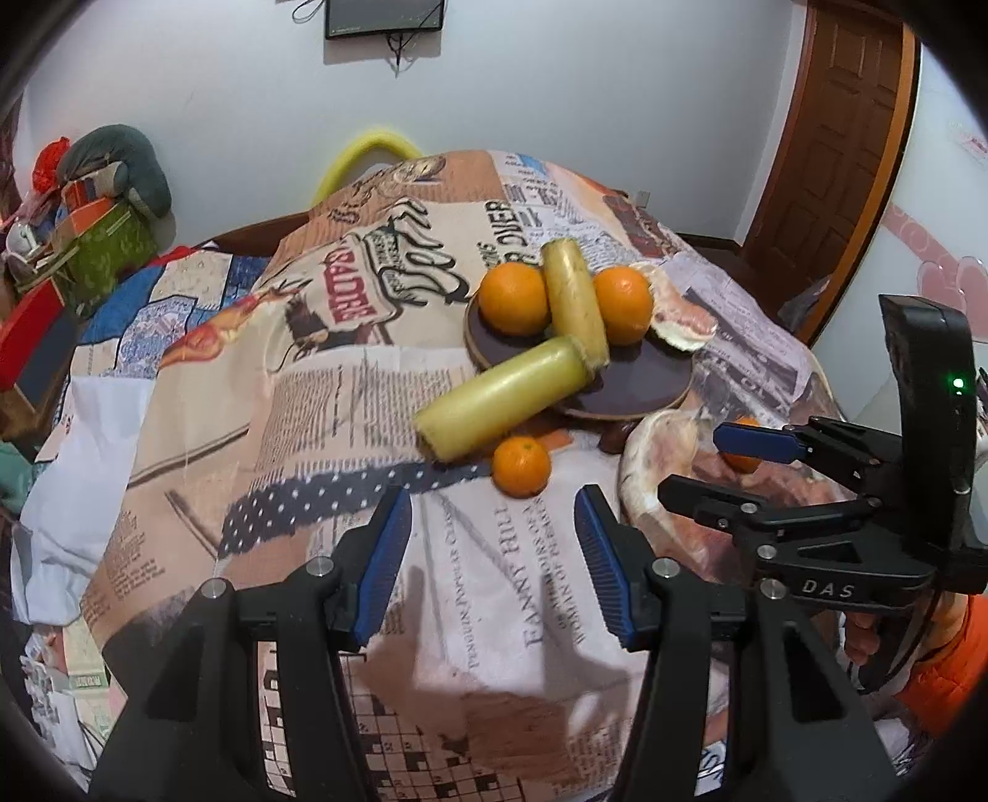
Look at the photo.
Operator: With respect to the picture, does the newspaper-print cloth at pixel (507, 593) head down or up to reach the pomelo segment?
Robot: up
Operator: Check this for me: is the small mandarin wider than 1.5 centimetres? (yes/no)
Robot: yes
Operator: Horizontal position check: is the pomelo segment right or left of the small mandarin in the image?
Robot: right
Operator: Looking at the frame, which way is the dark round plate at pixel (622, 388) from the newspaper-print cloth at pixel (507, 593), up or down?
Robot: up
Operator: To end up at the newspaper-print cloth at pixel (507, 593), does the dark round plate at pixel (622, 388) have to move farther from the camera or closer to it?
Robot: closer
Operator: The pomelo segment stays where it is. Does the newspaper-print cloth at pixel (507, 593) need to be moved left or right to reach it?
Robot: right
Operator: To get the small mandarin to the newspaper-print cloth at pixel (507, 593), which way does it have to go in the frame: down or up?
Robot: down
